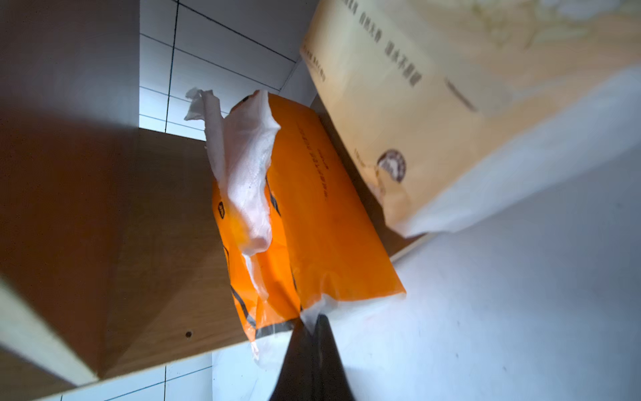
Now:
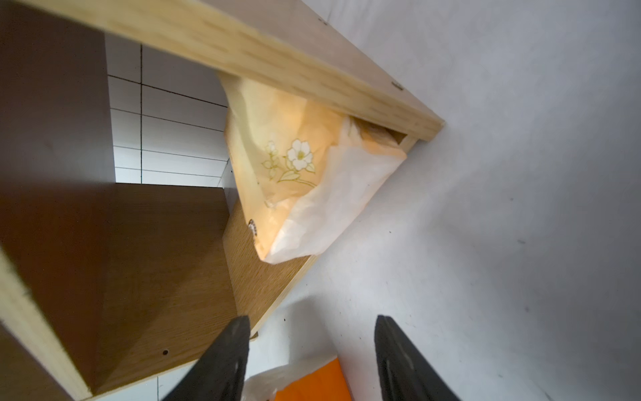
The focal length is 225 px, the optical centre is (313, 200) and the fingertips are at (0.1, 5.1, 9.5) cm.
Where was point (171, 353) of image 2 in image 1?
[195, 335]
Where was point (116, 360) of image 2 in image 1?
[130, 337]
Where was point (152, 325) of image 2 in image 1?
[174, 299]
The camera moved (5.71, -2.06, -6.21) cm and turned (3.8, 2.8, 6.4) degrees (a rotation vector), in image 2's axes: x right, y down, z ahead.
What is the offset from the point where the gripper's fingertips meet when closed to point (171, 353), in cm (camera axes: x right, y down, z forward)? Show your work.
Same point in image 1: (195, 335)
Lens distortion: small
Corrected for the turn = (195, 335) rotated by (-3.8, -2.8, -6.4) degrees = (193, 374)
Disparity in x = 193 - 171 = 22 px
Pixels from centre = 193 - 313 = -120 px
Depth = (focal length * move right - pixels from centre * move ahead) / disparity = (225 * 5.71 - (-120) * (-6.21)) / 22 = (1284.75 - 745.2) / 22 = 539.55 / 22 = 24.5 cm
Right of the camera ≈ -15.5 cm
Down from the camera ≈ 15.5 cm
Offset = (right, down, depth) - fingertips = (-15.5, 15.5, 24.5) - (0.1, 5.1, 9.5) = (-15.6, 10.4, 15.0) cm
Between the fingers? no
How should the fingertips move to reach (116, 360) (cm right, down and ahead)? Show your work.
Same point in image 1: (130, 337)
Lens distortion: small, but non-square pixels can throw off triangulation
Depth by eye ≈ 22.7 cm
Right of the camera ≈ -20.0 cm
Down from the camera ≈ 15.1 cm
Offset = (right, down, depth) - fingertips = (-20.0, 15.1, 22.7) - (0.1, 5.1, 9.5) = (-20.1, 10.0, 13.2) cm
Between the fingers? no
